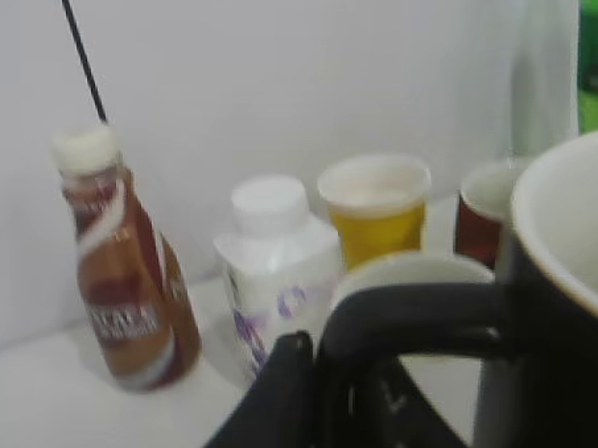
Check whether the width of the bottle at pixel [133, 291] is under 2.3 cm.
No

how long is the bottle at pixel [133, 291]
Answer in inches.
6.1 in

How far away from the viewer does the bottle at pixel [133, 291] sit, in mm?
358 mm

